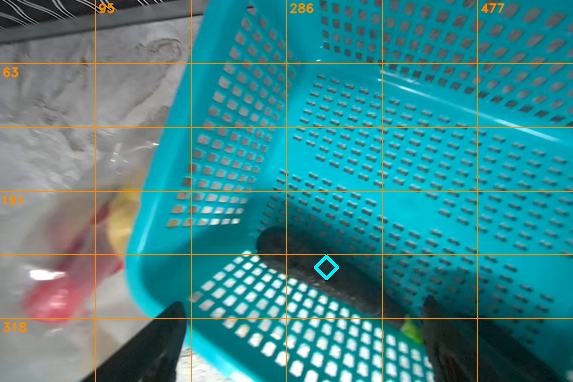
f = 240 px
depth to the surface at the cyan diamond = 20.4 cm
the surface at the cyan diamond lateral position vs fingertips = right 2.1 cm
